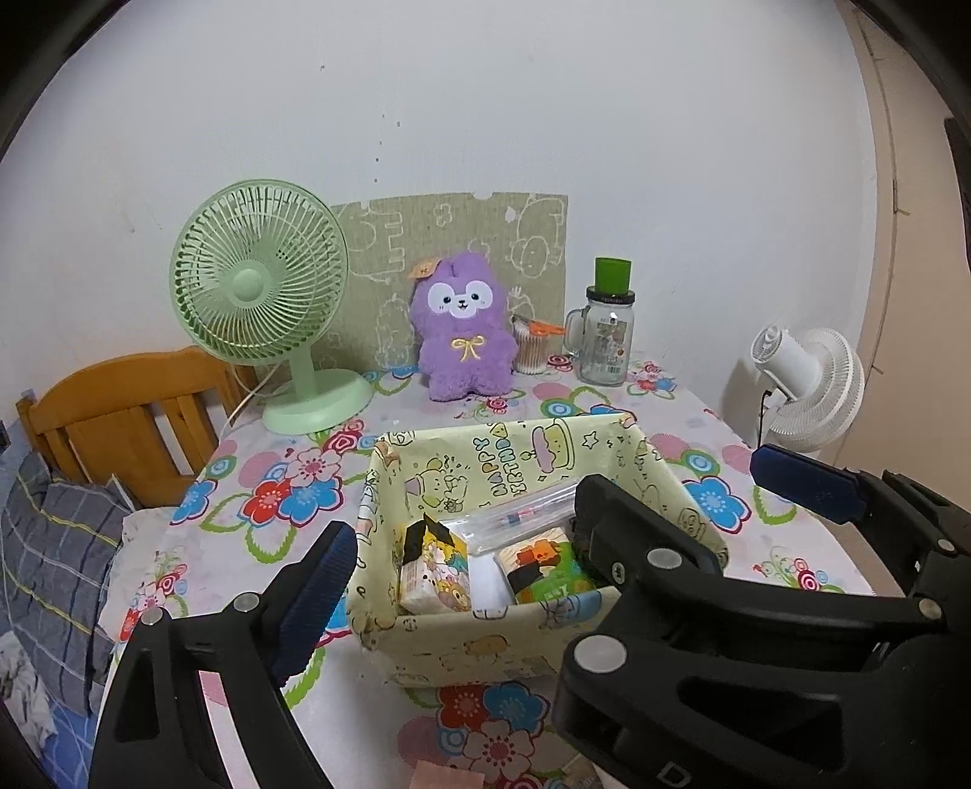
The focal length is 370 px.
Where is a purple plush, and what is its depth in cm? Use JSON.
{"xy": [460, 321], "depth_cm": 48.6}
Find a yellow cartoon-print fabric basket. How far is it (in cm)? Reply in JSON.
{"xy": [446, 472], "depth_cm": 27.9}
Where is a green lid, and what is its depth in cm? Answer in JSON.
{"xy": [612, 272], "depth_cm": 46.1}
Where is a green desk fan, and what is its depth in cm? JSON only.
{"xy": [258, 278], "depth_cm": 30.3}
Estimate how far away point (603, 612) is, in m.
0.153
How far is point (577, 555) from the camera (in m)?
0.234
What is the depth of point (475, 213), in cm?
51.3
